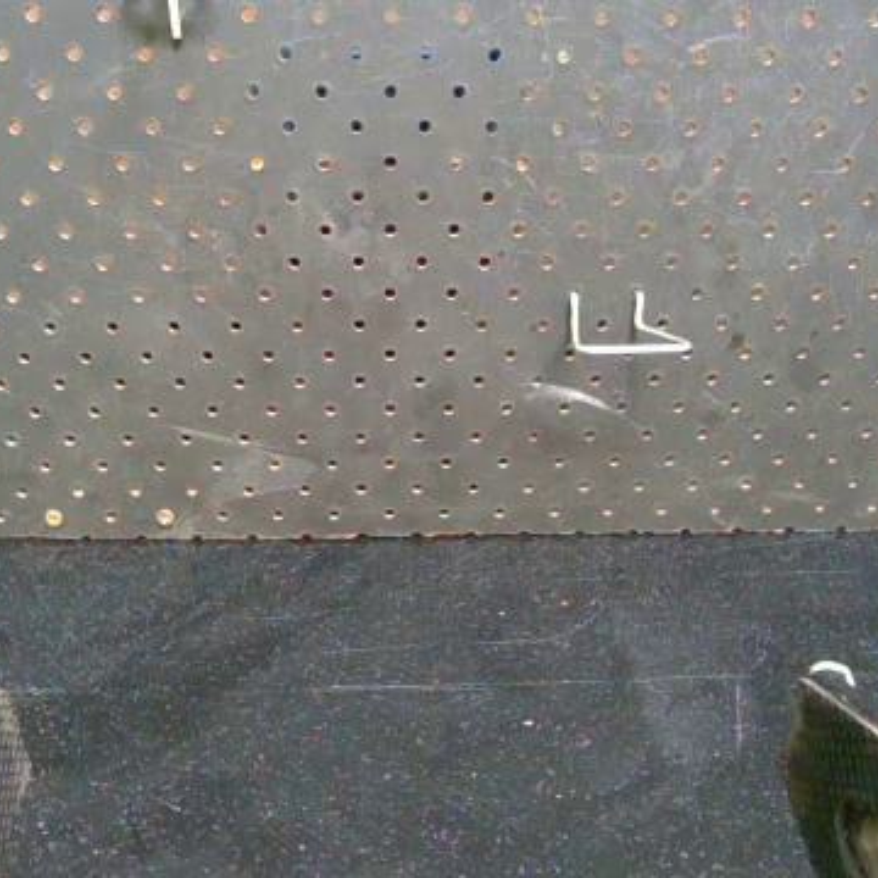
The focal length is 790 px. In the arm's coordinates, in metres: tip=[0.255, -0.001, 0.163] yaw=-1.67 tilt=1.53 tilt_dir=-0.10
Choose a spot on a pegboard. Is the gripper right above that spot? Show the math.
Pegboard: at (84, 279)
Spot straight below the gripper: below the picture
Error right in the picture ≈ -0.139 m
Error up in the picture ≈ 0.239 m
Picture right, in the arm's axes = (cos(yaw), sin(yaw)) = (cos(-1.67), sin(-1.67)) = (-0.099, -0.995)
Picture up, in the arm's axes = (-sin(yaw), cos(yaw)) = (0.995, -0.099)
Move = error right × picture right + error up × picture up = -0.139 × (-0.099, -0.995) + 0.239 × (0.995, -0.099) = (0.252, 0.115) m
Goal = tip + move = (0.255, -0.001) + (0.252, 0.115) = (0.507, 0.114) m
Length of the move = √(0.252² + 0.115²) = 0.277 m
Lined up (within 0.02 m)? 0.277 ≥ 0.02, so no
